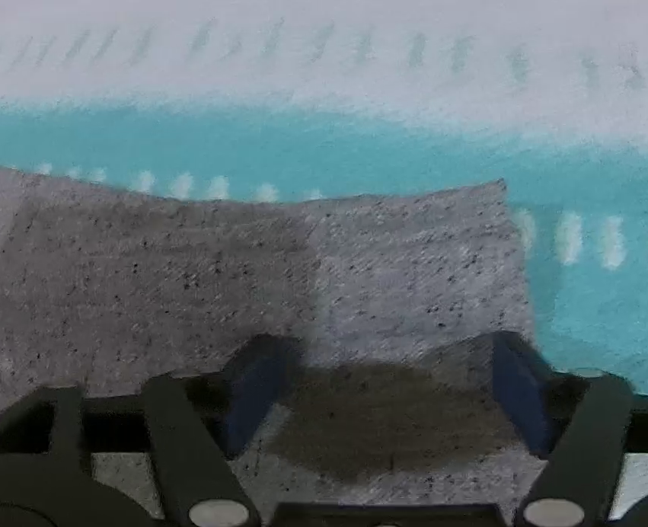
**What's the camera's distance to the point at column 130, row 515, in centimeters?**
5.9 centimeters

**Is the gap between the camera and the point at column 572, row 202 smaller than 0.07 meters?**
no

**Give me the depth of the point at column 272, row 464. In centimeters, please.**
13.1 centimeters

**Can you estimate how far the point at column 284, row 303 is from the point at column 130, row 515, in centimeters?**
8.6 centimeters

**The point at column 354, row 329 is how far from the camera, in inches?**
5.4 inches

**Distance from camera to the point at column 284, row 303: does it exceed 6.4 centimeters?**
yes

